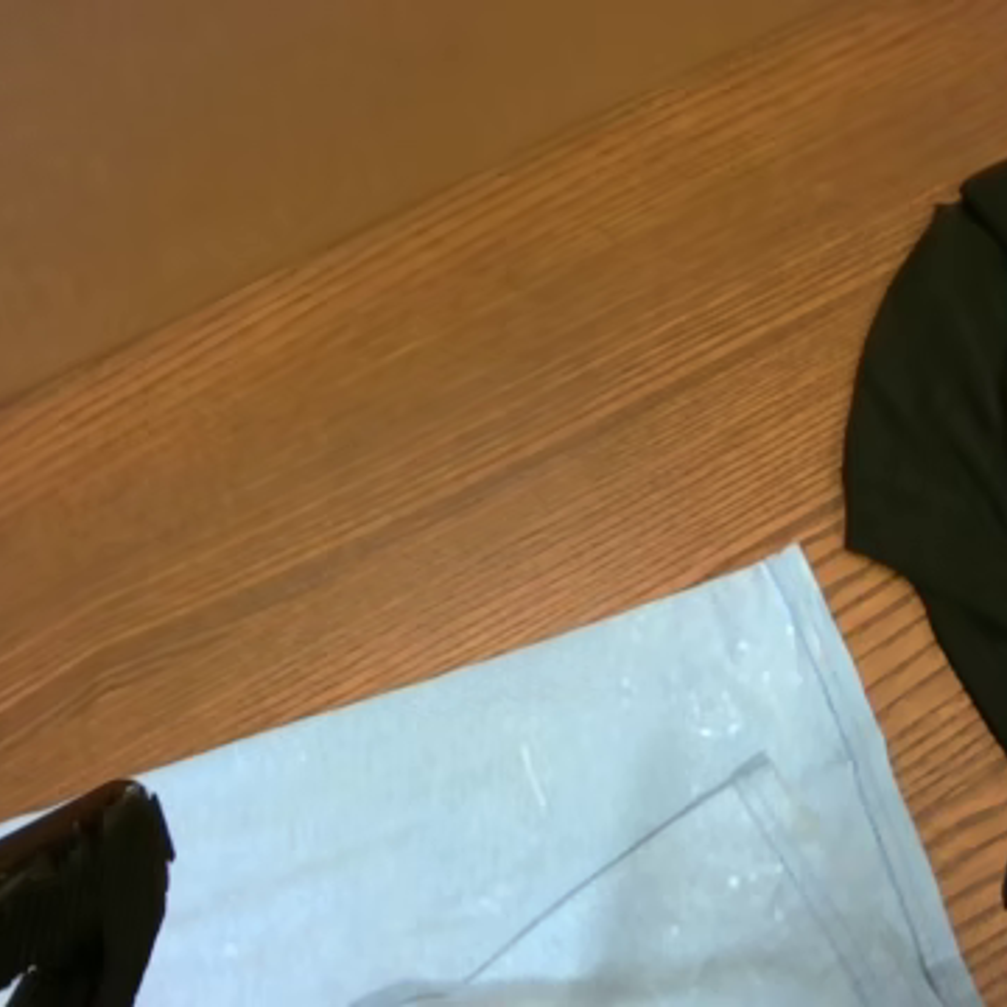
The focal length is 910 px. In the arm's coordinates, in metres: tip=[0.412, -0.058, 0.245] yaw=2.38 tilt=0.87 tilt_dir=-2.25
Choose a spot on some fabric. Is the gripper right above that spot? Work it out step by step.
Fabric: pixel (591, 823)
Spot straight below the gripper: (654, 896)
Gap right in the image ≈ -0.022 m
Gap up in the image ≈ 0.025 m
Image right, in the arm's axes = (cos(yaw), sin(yaw)) = (cos(2.38), sin(2.38)) = (-0.724, 0.690)
Image up, in the arm's axes = (-sin(yaw), cos(yaw)) = (-0.690, -0.724)
Move = gap right * image right + gap up * image up = -0.022 * (-0.724, 0.690) + 0.025 * (-0.690, -0.724) = (-0.001, -0.033) m
New position = tip + move = (0.412, -0.058) + (-0.001, -0.033) = (0.411, -0.091) m
Distance to move = sqrt((-0.001)^2 + (-0.033)^2) = 0.033 m
Lined up (within 0.02 m)? 0.033 >= 0.02, so no
